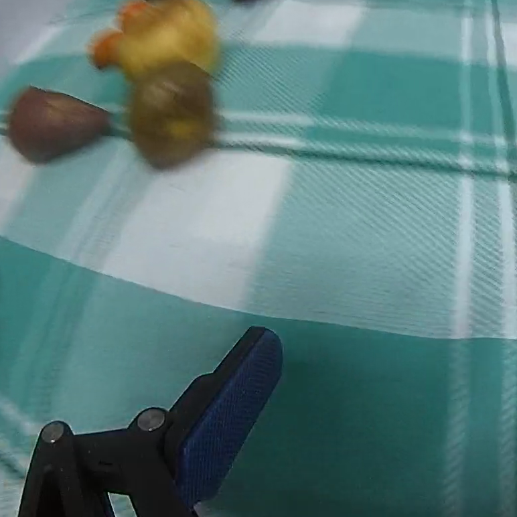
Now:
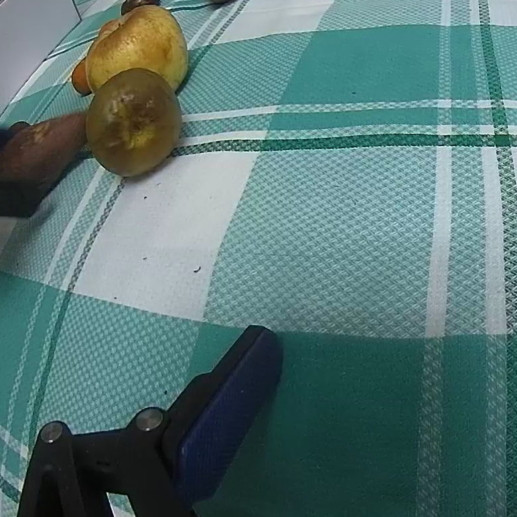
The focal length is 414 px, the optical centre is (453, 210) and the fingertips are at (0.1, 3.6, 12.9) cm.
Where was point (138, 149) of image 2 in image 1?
[177, 139]
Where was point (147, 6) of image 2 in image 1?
out of view
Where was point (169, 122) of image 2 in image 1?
[206, 117]
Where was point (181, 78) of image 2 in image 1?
[213, 73]
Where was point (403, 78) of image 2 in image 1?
[428, 106]
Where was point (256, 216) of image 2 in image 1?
[293, 219]
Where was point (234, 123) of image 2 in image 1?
[267, 127]
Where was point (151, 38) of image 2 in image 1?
[191, 31]
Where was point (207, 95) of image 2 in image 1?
[239, 94]
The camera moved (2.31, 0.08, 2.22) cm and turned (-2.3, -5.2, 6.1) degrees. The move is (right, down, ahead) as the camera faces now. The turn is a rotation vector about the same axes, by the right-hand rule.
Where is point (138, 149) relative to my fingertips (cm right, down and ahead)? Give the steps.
In image 1: (177, 139)
Lens distortion: too large to triangulate
Estimated depth ≈ 13.4 cm
Right of the camera ≈ -13.1 cm
Down from the camera ≈ -2.6 cm
From the fingertips = (right, down, depth) - fingertips = (-13.1, -2.6, 13.4) - (0.1, 3.6, 12.9) = (-13.2, -6.2, 0.5) cm
Would closing now pinch that exact spot? no
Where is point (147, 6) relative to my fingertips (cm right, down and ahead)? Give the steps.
In image 1: out of view, so can't triangulate
Estimated depth ≈ 16.1 cm
Right of the camera ≈ -17.0 cm
Down from the camera ≈ -11.4 cm
From the fingertips = (right, down, depth) - fingertips = (-17.0, -11.4, 16.1) - (0.1, 3.6, 12.9) = (-17.1, -15.0, 3.2) cm
Would closing now pinch that exact spot? no
